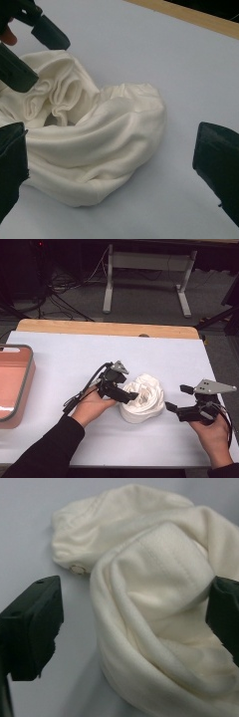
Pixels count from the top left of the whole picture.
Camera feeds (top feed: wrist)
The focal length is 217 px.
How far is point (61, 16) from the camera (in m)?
0.41
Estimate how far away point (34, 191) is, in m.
0.19
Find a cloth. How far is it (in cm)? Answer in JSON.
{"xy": [81, 135], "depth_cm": 16.0}
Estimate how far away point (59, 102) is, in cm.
20.1
